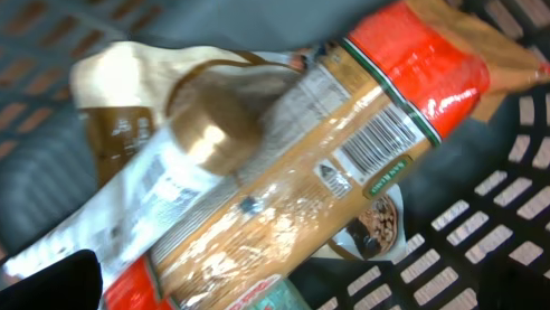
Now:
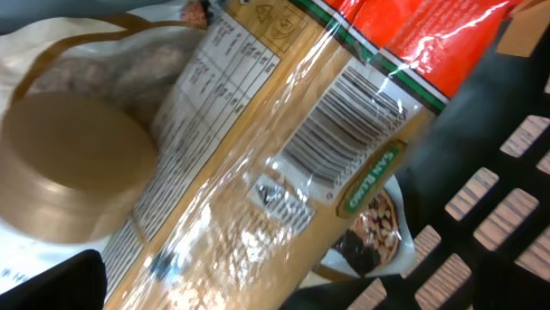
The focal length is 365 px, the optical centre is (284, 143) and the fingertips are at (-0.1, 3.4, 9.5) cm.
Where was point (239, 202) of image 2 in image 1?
[308, 172]
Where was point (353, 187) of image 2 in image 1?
[376, 179]
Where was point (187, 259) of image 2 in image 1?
[266, 202]
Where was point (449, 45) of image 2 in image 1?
[444, 106]
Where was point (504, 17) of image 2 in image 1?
[476, 98]
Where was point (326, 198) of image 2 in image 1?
[360, 181]
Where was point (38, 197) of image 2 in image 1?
[212, 137]
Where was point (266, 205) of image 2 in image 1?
[324, 177]
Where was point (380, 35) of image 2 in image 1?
[408, 93]
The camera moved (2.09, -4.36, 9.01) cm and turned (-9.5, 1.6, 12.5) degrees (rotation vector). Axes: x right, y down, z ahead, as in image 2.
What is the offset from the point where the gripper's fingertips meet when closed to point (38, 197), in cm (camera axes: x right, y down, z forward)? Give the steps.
In image 1: (212, 137)
Lens distortion: small
Corrected for the turn = (212, 137) rotated by (9.5, -1.6, -12.5) degrees = (194, 93)
Parallax in x = 194 − 38 = 156 px
Pixels from centre = 194 − 284 = -90 px
Depth = (focal length × move right − pixels from centre × move ahead) ÷ parallax = (365 × 2.09 − (-90) × 9.01) ÷ 156 = (762.85 − (-810.9)) ÷ 156 = 1573.75 ÷ 156 = 10.1 cm
Right of the camera = (x − centre x) × depth ÷ focal length = (38 − 284) × 10.1 ÷ 365 = -6.8 cm
Down from the camera = (y − centre y) × depth ÷ focal length = (197 − 143) × 10.1 ÷ 365 = 1.5 cm
Offset = (right, down, depth) − fingertips = (-6.8, 1.5, 10.1) − (-0.1, 3.4, 9.5) = (-6.7, -1.9, 0.6) cm
Is that point where the fingertips would close? no
